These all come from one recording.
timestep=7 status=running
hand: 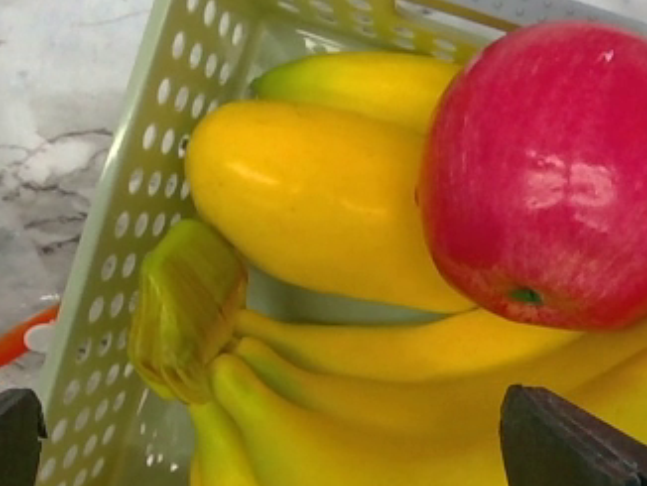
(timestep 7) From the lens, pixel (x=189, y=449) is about 322 mm away.
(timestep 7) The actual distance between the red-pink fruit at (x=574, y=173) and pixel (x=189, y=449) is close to 207 mm.
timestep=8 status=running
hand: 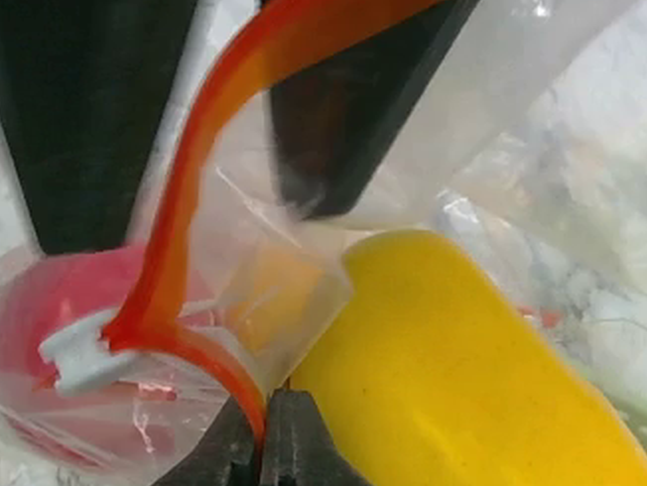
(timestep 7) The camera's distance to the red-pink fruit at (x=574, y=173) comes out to 183 mm.
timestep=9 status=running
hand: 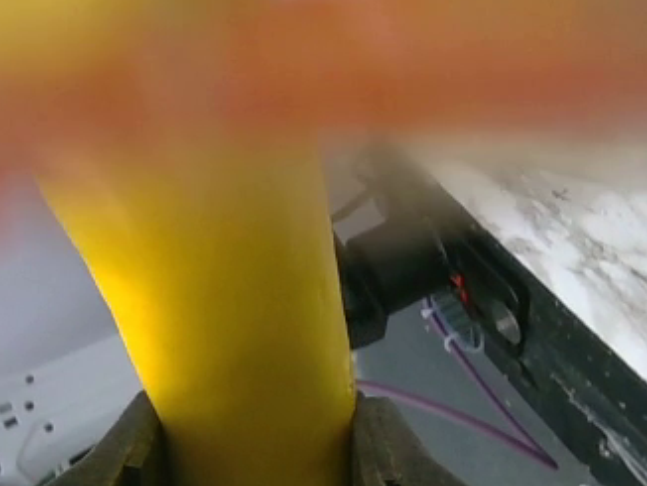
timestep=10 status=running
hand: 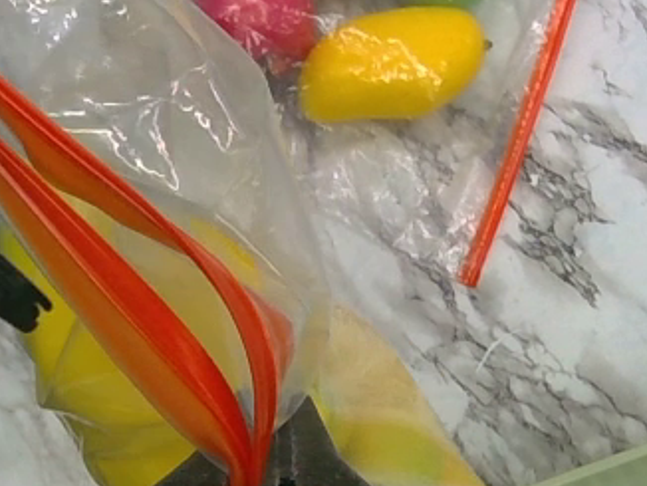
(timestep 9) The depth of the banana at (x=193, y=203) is 106 mm.
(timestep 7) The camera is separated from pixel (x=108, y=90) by 325 mm.
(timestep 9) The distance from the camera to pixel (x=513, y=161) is 433 mm.
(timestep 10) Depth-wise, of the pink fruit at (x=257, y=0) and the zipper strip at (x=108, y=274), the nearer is the zipper strip.
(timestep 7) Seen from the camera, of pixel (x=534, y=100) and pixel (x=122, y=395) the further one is pixel (x=122, y=395).
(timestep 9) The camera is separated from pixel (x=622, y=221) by 363 mm.
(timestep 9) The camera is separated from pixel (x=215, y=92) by 101 mm.
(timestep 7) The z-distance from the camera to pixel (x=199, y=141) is 259 mm.
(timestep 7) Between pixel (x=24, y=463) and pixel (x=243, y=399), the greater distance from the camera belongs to pixel (x=243, y=399).
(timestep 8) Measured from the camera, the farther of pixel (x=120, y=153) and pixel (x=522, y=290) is pixel (x=522, y=290).
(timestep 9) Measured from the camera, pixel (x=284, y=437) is 121 mm away.
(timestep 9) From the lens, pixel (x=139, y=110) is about 99 mm away.
